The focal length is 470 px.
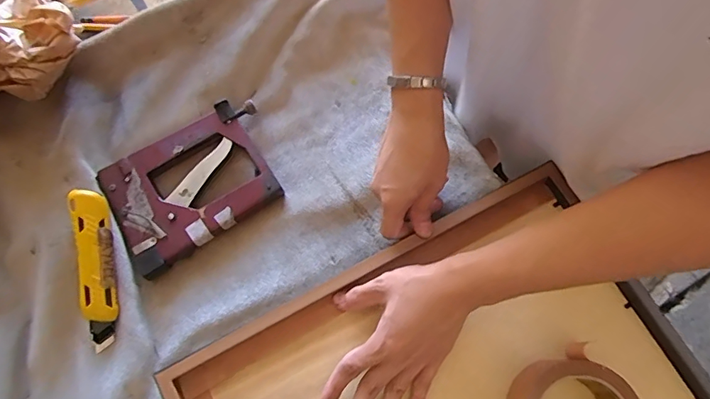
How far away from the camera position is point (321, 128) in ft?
1.743

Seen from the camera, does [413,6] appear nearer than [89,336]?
Yes

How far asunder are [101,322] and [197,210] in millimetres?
139

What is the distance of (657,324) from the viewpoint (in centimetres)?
46.6

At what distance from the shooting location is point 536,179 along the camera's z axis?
486mm

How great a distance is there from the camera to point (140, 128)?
1.711 feet

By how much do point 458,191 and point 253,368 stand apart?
0.276 meters

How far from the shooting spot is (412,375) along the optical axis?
1.403ft

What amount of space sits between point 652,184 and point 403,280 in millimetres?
202

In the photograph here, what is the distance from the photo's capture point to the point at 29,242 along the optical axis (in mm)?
466

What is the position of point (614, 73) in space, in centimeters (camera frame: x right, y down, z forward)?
(16.3, -7.9, 29.6)

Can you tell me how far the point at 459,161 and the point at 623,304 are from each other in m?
0.215

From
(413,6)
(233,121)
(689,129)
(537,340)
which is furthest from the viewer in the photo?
(233,121)

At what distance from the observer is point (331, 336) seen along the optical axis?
46.0 centimetres

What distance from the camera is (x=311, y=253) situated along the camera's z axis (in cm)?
49.1

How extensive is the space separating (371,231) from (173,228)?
204 millimetres

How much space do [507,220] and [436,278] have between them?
13.5 cm

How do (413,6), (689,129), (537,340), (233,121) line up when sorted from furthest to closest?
(233,121) > (537,340) > (413,6) > (689,129)

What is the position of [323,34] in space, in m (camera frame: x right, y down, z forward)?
(-0.037, -0.194, 0.553)

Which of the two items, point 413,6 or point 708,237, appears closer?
point 708,237

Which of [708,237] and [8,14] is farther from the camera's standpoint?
[8,14]

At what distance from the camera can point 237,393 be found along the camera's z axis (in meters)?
0.445

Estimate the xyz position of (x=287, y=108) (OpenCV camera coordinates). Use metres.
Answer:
(-0.078, -0.104, 0.541)
